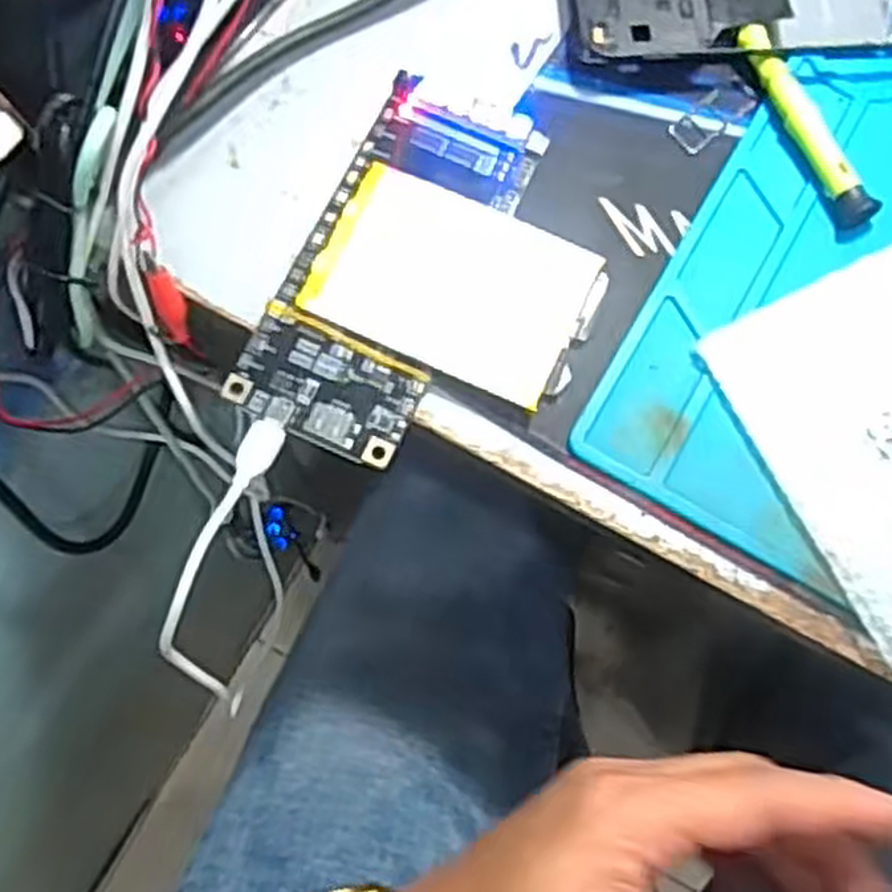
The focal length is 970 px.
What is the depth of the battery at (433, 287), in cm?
33.8
